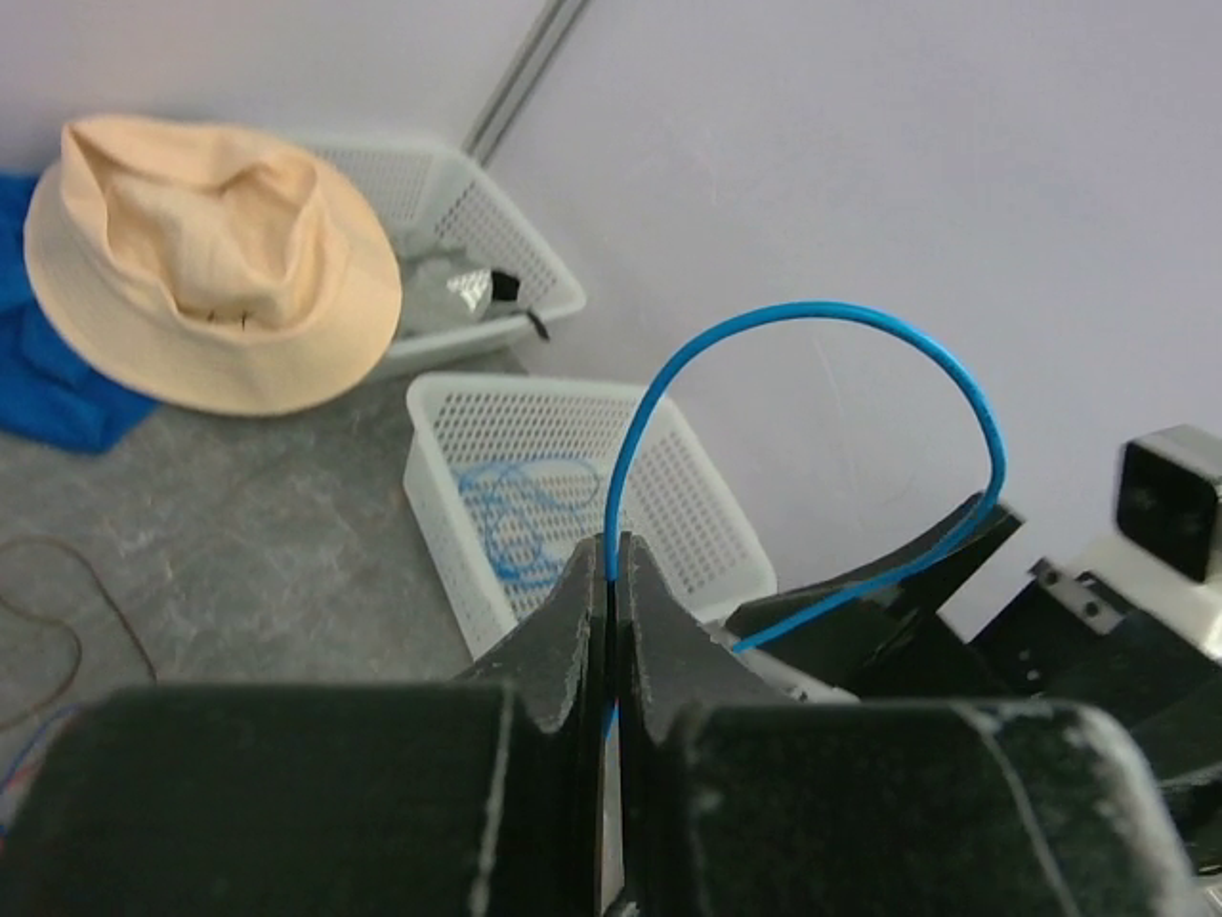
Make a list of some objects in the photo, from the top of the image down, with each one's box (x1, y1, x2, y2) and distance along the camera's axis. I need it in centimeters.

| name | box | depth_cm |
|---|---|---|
| beige bucket hat | [25, 117, 401, 415] | 51.8 |
| white plastic basket | [304, 139, 586, 380] | 89.1 |
| blue cloth | [0, 174, 157, 453] | 50.9 |
| white plastic basket | [403, 373, 777, 657] | 76.5 |

